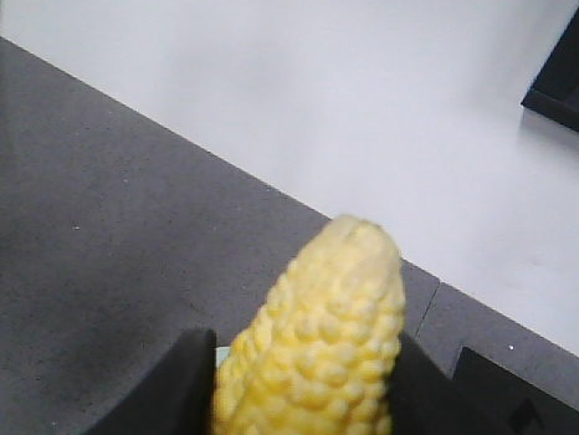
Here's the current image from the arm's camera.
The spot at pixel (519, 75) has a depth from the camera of 70.2 centimeters.
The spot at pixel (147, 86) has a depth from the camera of 95.5 centimeters.
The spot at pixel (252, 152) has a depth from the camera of 92.5 centimeters.
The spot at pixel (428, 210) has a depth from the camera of 83.9 centimeters.
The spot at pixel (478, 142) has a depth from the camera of 76.0 centimeters.
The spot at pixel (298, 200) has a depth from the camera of 92.8 centimeters.
